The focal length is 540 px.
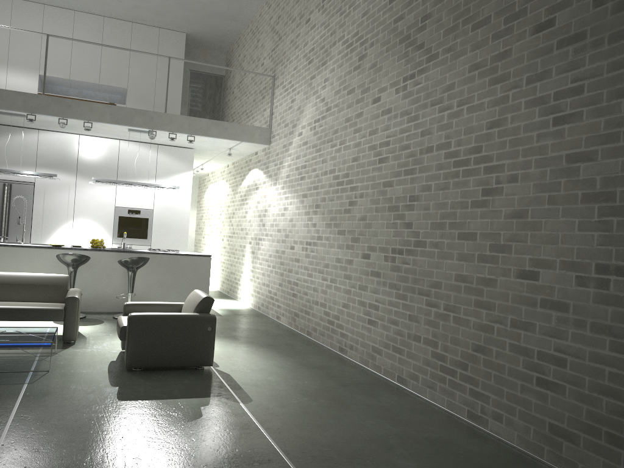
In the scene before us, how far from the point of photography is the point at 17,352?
547 centimetres

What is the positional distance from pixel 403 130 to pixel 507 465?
3.26 m

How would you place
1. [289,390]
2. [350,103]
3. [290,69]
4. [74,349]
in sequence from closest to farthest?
[289,390] → [74,349] → [350,103] → [290,69]

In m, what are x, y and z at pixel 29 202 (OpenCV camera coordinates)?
(-5.02, -0.57, 9.60)

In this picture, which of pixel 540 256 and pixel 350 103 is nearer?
pixel 540 256

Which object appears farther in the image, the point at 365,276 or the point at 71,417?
the point at 365,276

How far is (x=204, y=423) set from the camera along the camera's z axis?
3818 millimetres

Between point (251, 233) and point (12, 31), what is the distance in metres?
6.71

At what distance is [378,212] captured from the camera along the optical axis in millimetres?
5830

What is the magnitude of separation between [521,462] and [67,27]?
12.2 m

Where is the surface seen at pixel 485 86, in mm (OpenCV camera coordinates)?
(1389, -1179, 4331)

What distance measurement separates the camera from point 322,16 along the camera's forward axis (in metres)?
7.78

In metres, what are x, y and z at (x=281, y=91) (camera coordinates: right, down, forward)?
(-0.53, -2.46, 9.35)

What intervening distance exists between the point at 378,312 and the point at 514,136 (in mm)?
2423

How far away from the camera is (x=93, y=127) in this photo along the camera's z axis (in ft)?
30.0

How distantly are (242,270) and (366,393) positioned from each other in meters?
6.37

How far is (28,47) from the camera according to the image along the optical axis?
11.5 metres

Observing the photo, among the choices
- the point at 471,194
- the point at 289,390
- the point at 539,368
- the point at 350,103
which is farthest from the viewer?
the point at 350,103

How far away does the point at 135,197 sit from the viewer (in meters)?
10.3

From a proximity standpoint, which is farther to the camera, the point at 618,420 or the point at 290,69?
the point at 290,69

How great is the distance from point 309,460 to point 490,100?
2980mm

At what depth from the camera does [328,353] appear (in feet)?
21.4

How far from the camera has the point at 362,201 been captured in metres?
6.21
